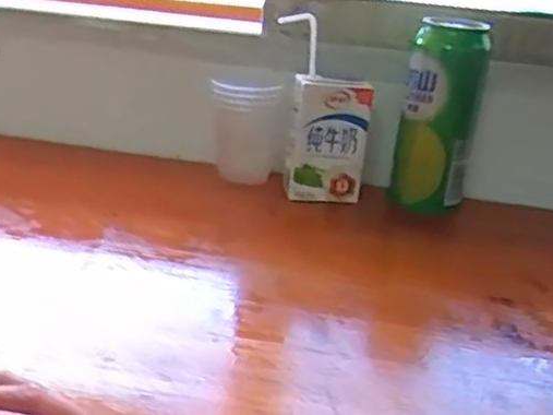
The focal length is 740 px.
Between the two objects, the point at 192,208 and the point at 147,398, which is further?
the point at 192,208

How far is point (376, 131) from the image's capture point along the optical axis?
70.0cm

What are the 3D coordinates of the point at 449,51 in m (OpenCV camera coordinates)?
(0.142, -0.128, 0.610)

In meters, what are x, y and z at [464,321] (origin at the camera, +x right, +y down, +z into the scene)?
(0.125, 0.076, 0.498)

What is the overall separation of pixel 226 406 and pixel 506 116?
436 millimetres

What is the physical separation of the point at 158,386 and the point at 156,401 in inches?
0.50

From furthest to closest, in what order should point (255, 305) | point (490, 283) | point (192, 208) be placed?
point (192, 208)
point (490, 283)
point (255, 305)

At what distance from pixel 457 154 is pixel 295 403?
0.304 meters

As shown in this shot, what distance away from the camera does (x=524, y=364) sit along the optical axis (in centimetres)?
45.5

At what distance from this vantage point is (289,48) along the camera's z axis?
699 mm

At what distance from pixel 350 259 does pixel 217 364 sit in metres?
0.176

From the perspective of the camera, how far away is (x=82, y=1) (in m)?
1.069

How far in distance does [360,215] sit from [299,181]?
2.51 inches

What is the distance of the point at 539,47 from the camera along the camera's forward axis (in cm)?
65.7

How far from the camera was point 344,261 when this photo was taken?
561 millimetres

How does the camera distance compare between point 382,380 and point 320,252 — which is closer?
point 382,380

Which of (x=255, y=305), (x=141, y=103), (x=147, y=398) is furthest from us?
(x=141, y=103)

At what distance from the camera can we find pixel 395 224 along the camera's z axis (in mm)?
635

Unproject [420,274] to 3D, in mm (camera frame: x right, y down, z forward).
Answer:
(106, 49, 545)

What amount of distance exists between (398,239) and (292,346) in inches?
7.41

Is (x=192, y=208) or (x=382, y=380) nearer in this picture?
(x=382, y=380)

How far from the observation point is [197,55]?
2.281ft

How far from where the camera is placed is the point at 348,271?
1.791 ft
